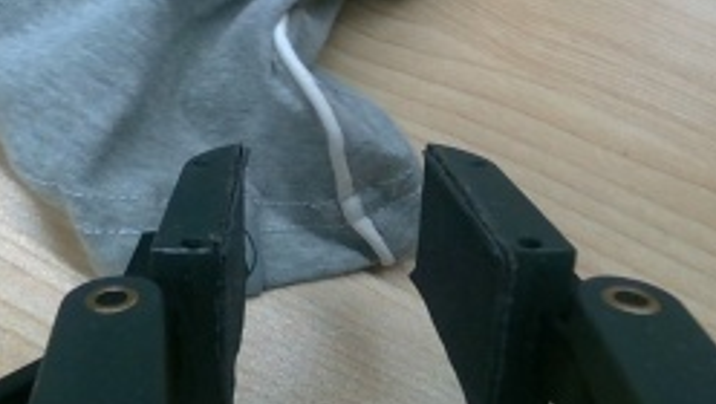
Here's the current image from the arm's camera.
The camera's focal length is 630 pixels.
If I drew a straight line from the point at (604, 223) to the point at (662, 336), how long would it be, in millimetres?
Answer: 100 mm.
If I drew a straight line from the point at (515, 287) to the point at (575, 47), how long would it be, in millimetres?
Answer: 135 mm.
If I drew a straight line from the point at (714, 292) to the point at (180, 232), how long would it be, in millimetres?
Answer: 136 mm.
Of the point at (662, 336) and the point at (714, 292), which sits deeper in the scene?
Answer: The point at (714, 292).
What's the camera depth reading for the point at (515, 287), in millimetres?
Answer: 74 mm.
